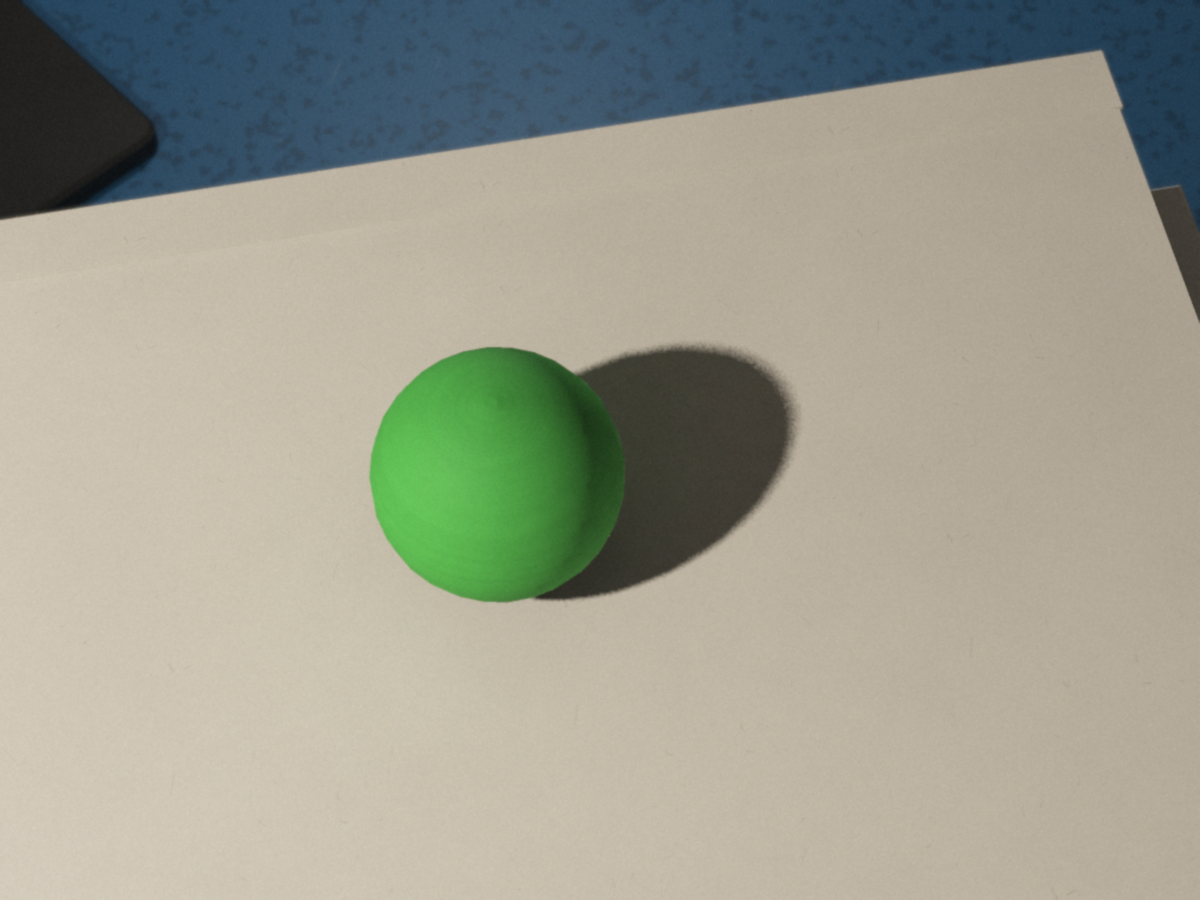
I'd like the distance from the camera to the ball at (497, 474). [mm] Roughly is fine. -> 403
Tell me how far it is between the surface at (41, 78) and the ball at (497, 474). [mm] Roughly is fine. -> 719
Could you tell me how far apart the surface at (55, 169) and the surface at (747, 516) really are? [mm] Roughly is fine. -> 663
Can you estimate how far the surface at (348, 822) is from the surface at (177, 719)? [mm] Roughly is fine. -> 33
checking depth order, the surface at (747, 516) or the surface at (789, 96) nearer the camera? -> surface at (747, 516)
